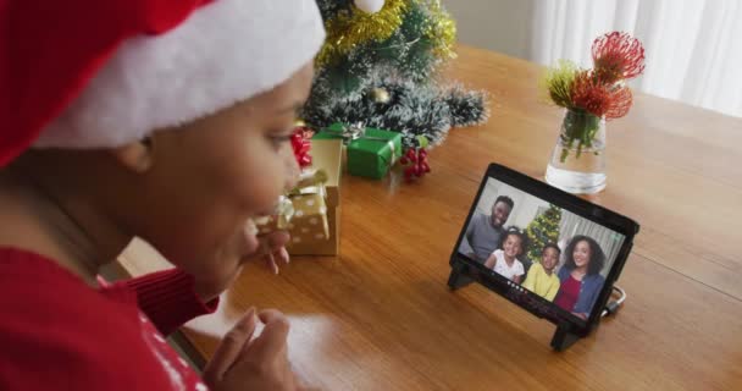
Prompt: how far point (574, 227) from the black tablet located at (544, 247)
(Unit: centimeters) Round it.
Response: 5 centimeters

Prompt: depth of the glass vase
(Unit: centimeters) Round it.
Response: 178 centimeters

Prompt: What's the front-to-back distance from point (22, 22) to point (724, 207), relative to the camera in centimeters? Round it.
Response: 71 centimeters

Prompt: Is the gap between the camera and the green gift box located at (366, 148) smaller than 100 centimeters? Write 1 for yes and 0 for no.
Response: 0

